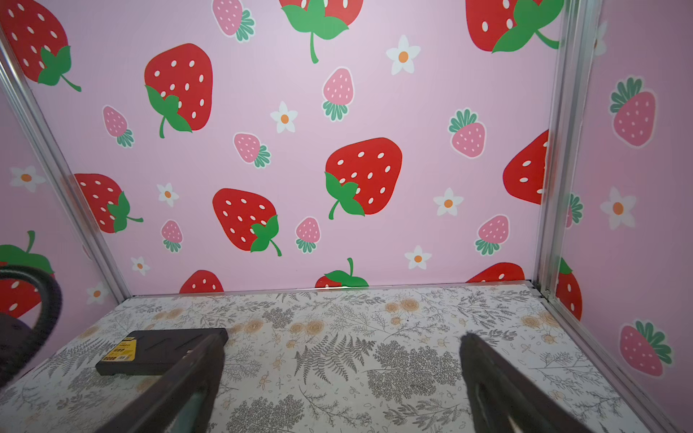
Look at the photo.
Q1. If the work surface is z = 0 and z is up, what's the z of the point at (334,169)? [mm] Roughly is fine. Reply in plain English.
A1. Measured up from the work surface, the point at (334,169) is at 288mm.

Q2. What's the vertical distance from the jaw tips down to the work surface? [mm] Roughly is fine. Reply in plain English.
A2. The fingertips are 310mm off the work surface.

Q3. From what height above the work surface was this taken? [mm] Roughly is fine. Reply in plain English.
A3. The lens's height over the work surface is 388mm.

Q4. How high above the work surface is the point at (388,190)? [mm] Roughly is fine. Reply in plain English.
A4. The point at (388,190) is 225mm above the work surface.

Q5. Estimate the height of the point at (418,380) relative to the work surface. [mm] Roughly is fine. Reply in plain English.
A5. Measured up from the work surface, the point at (418,380) is at 0mm.

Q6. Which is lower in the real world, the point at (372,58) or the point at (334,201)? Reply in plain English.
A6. Of the point at (372,58) and the point at (334,201), the point at (334,201) is lower.

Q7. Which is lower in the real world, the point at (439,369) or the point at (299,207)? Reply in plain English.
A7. Of the point at (439,369) and the point at (299,207), the point at (439,369) is lower.

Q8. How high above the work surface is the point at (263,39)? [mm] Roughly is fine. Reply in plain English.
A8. The point at (263,39) is 559mm above the work surface.

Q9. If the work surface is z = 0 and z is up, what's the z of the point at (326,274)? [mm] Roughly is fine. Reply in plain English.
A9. The point at (326,274) is 22mm above the work surface.

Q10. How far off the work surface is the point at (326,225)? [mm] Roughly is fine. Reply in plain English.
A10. Measured up from the work surface, the point at (326,225) is at 155mm.

